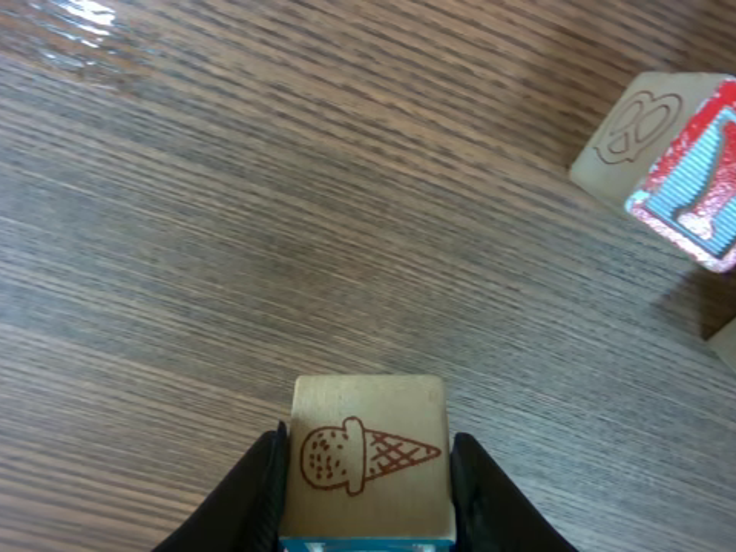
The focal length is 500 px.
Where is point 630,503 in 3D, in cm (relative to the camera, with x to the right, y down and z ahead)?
(9.3, 8.0, 17.3)

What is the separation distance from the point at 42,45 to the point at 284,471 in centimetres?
11.0

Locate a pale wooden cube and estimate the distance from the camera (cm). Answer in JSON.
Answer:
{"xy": [367, 445], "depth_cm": 8.9}

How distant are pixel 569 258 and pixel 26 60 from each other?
14.4 centimetres

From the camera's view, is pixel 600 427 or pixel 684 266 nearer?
pixel 684 266

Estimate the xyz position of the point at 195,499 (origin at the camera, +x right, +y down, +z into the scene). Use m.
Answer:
(-0.060, 0.077, 0.172)

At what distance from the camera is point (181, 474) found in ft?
0.548

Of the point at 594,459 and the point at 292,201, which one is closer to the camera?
the point at 292,201

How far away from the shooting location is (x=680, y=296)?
0.462 ft

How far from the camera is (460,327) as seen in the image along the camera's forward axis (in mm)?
145

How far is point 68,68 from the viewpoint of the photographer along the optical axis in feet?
0.382

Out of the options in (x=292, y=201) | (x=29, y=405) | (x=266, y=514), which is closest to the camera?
(x=266, y=514)

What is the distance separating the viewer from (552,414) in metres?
0.157

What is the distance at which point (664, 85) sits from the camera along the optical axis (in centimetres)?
10.5

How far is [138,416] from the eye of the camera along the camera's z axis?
157mm

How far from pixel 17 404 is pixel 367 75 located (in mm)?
146

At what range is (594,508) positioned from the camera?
0.174 metres
